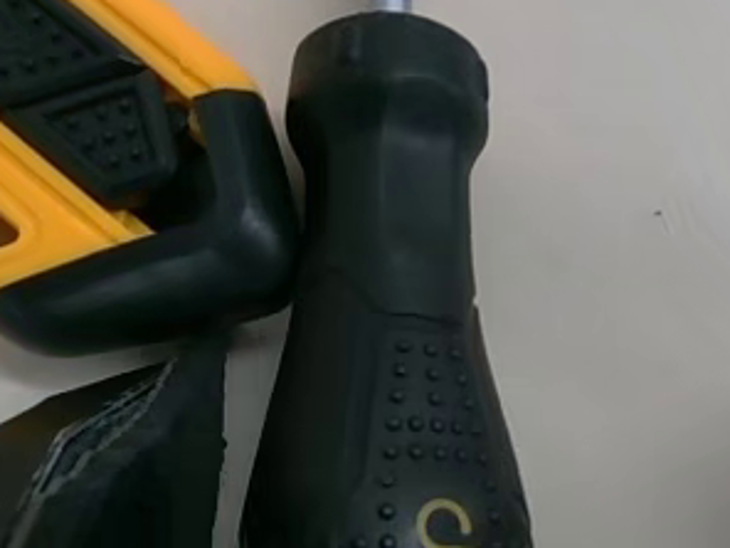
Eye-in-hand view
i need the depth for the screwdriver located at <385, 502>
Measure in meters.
0.077 m.
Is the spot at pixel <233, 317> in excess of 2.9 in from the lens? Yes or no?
Yes.
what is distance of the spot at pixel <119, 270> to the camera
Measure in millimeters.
93 mm.
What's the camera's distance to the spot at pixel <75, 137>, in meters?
0.098 m.
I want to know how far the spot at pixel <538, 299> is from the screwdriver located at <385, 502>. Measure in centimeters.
3.8 cm.
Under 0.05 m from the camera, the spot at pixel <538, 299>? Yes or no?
No.
